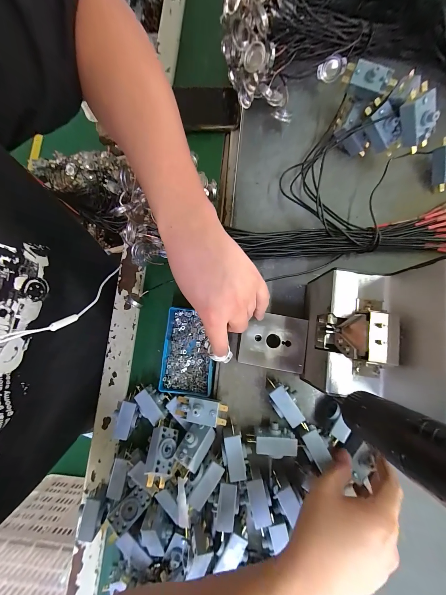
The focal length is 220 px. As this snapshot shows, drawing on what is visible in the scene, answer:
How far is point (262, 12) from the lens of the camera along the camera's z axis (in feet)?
0.88

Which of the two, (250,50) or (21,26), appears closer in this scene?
(21,26)

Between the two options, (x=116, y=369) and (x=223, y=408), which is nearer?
(x=223, y=408)

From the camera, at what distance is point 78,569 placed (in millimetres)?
288

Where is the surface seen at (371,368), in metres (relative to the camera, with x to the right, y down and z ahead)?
(0.144, 0.068, 0.218)

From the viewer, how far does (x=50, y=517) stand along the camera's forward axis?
29.71 inches

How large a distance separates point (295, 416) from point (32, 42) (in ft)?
1.32

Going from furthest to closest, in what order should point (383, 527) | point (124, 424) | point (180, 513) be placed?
point (124, 424) > point (180, 513) > point (383, 527)

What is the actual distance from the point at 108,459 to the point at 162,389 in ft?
0.41

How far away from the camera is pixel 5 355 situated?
20.9cm

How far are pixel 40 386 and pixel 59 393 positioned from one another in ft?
0.08

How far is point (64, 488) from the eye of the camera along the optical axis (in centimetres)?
87.9

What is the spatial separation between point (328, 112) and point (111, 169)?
0.62m

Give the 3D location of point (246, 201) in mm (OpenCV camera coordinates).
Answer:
(35, -143, 333)

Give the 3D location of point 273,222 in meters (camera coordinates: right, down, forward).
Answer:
(0.075, -0.110, 0.329)

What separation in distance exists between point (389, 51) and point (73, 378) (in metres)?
0.70

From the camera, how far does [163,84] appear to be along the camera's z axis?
0.638 ft

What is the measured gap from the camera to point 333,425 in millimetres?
264

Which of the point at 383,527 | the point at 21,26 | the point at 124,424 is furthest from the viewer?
the point at 124,424

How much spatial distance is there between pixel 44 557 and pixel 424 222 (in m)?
1.17

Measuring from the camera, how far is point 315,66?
336mm

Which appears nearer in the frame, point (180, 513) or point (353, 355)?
point (353, 355)

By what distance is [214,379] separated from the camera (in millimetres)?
302
